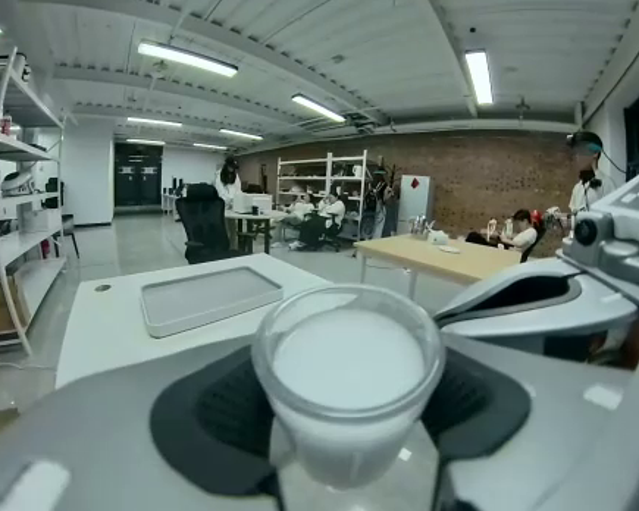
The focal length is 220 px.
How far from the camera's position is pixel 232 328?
15.34 inches

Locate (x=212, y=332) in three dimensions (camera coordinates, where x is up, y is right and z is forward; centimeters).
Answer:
(-13.6, -18.7, 36.9)

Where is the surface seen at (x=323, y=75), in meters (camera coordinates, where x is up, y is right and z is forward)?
(1.973, 0.000, 1.981)

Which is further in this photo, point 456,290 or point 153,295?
point 456,290

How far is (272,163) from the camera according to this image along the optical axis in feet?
15.347

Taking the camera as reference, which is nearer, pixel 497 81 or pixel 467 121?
pixel 497 81

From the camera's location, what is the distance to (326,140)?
12.642 ft

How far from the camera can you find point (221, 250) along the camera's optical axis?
1654 millimetres

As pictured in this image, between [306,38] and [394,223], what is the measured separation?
2360 millimetres

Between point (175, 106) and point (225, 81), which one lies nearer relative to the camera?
point (225, 81)

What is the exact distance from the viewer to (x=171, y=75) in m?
1.944

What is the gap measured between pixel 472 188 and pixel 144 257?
4364 millimetres

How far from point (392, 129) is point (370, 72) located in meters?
1.132

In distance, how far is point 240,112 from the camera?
3282 millimetres

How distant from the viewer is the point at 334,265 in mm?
2572

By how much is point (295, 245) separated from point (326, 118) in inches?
86.11

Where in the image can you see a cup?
(348,360)

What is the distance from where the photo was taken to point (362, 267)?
45.19 inches
